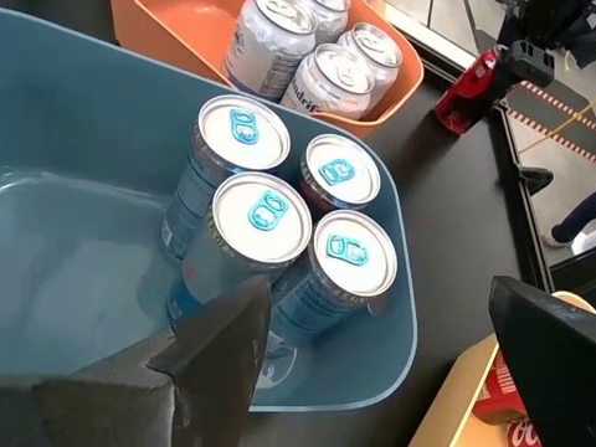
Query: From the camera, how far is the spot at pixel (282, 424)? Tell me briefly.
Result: 286 mm from the camera.
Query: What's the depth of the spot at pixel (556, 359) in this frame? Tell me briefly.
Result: Looks like 72 mm.
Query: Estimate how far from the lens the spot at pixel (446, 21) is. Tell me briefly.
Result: Estimated at 2840 mm.
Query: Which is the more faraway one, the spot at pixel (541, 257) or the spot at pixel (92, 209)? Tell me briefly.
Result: The spot at pixel (541, 257), I'd say.
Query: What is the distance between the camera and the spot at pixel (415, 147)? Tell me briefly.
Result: 534 mm, roughly.
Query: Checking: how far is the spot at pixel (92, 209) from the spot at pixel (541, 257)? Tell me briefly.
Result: 520 mm
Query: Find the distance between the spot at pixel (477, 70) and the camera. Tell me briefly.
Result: That's 514 mm.
